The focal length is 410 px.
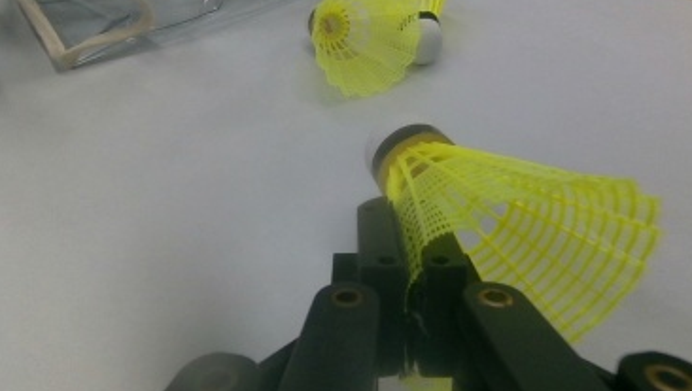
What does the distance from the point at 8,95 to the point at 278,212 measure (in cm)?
21.3

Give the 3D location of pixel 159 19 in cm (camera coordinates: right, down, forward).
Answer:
(-13.1, -12.4, 29.5)

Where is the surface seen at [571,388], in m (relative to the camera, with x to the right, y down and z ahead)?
(0.027, 0.023, 0.048)

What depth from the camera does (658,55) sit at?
0.249 meters

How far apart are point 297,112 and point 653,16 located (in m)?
0.260

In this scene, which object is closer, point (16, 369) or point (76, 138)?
point (16, 369)

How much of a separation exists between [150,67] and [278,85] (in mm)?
94

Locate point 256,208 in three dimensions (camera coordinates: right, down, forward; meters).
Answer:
(-0.040, 0.006, 0.186)

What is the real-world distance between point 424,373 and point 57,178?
210 millimetres

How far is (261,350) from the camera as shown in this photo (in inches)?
5.45

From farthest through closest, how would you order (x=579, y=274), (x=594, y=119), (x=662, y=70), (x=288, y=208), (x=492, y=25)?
(x=492, y=25) > (x=662, y=70) > (x=594, y=119) > (x=288, y=208) > (x=579, y=274)

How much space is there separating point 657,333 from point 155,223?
19.9cm

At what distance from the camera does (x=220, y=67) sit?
27.2 centimetres

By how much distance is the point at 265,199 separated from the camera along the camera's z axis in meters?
0.190

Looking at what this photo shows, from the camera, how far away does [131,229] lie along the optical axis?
18.2 centimetres

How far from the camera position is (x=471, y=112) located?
223 millimetres

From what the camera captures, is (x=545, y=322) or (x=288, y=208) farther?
(x=288, y=208)

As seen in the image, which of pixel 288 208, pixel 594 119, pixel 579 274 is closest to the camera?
pixel 579 274

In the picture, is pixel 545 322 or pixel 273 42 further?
pixel 273 42

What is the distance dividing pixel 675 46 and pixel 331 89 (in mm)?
221

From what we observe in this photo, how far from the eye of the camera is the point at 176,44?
0.973 ft

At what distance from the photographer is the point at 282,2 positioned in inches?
13.13

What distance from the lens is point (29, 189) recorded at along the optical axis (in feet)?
0.672
